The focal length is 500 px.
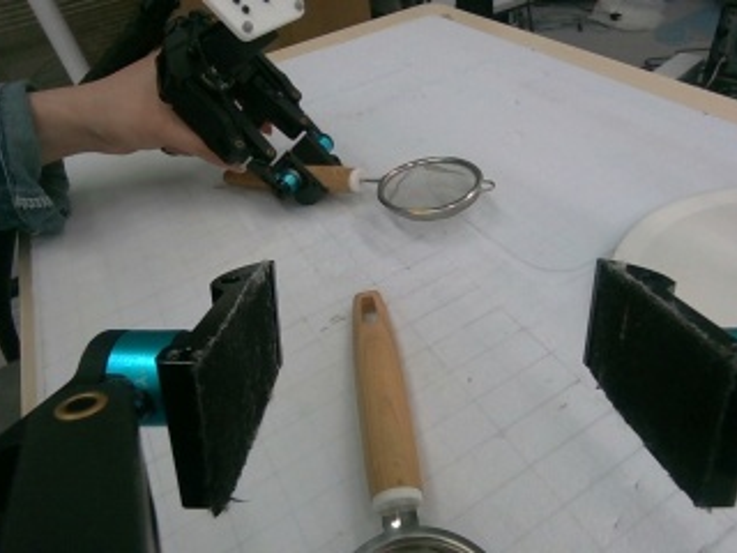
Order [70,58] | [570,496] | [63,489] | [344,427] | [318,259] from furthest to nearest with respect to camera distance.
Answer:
[70,58]
[318,259]
[344,427]
[570,496]
[63,489]

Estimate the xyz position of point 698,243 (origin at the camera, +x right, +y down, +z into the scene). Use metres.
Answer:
(0.182, -0.018, 0.269)

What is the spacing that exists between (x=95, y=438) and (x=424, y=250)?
0.271 metres

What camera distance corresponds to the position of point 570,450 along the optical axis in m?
0.209

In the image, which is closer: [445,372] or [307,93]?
[445,372]

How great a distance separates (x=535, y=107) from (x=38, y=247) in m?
0.421

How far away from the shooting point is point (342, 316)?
28.7 cm

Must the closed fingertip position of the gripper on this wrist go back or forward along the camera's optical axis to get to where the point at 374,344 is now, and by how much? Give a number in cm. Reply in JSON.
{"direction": "forward", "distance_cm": 13.4}

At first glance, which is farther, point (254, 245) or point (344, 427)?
point (254, 245)

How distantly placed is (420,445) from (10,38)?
9.016ft

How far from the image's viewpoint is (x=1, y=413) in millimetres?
376

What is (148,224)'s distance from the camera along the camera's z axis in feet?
1.273

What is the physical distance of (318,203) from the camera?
37.3 cm

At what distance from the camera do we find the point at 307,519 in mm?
207

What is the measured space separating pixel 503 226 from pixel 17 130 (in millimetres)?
335

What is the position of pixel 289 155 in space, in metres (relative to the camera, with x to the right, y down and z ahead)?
(-0.055, -0.084, 0.349)

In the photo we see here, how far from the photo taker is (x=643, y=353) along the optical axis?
0.274ft

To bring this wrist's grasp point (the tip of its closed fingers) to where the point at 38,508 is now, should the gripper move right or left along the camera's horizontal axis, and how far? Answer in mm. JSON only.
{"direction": "left", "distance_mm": 43}

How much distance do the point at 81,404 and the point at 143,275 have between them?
301 millimetres

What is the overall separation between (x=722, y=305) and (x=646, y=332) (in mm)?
198

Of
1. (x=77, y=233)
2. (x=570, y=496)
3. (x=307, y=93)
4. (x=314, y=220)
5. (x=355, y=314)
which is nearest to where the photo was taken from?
(x=570, y=496)

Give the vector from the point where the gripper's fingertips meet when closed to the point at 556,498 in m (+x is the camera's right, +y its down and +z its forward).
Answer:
(0.063, 0.081, 0.085)

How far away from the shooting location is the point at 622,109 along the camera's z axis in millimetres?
406

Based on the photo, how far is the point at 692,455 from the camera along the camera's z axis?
72 mm

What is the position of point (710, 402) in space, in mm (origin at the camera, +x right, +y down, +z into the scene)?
(47, 17, 68)

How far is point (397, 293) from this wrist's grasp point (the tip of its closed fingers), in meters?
0.181

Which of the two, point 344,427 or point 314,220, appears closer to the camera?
point 344,427
